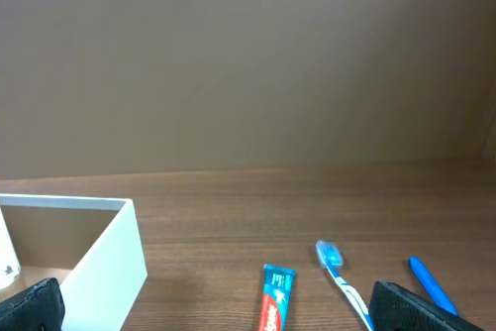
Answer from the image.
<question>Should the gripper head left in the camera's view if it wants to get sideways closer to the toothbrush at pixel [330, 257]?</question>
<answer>no</answer>
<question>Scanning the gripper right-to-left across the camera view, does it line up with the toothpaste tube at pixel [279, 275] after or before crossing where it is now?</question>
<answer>before</answer>
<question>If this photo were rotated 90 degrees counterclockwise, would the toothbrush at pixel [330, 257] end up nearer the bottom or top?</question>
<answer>top</answer>
